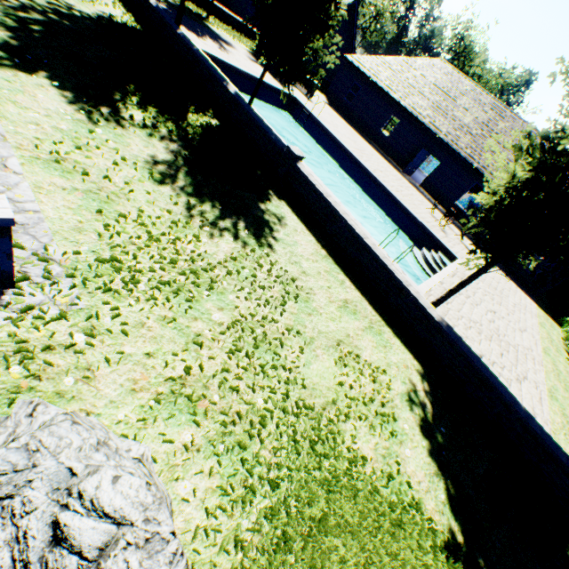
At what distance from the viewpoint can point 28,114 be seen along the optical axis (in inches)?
184

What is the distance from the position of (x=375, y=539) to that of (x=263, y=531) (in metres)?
1.45

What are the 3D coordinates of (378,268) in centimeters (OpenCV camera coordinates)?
(231, -38, 701)

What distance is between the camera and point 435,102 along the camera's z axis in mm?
23625

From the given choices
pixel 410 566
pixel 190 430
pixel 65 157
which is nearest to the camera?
pixel 190 430

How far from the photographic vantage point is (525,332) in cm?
1291

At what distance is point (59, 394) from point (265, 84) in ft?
63.0

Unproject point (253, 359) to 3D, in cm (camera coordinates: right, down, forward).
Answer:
(-43, 106, 401)

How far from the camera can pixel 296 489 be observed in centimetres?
316

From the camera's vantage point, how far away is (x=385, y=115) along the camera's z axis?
81.1ft

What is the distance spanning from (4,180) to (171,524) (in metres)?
4.48

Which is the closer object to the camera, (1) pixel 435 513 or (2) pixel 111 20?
(1) pixel 435 513

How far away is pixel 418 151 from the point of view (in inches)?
931

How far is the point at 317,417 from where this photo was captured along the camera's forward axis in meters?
3.90

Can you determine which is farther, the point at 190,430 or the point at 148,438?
the point at 190,430

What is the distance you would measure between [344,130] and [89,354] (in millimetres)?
23155

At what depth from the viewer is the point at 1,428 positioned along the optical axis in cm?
212

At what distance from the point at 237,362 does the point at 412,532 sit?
10.1 ft

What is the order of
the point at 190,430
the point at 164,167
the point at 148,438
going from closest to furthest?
1. the point at 148,438
2. the point at 190,430
3. the point at 164,167

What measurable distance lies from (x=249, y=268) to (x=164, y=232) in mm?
1532

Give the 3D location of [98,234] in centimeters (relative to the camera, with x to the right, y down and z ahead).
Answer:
(-257, -69, 392)

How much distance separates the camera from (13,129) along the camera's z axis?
4293 millimetres
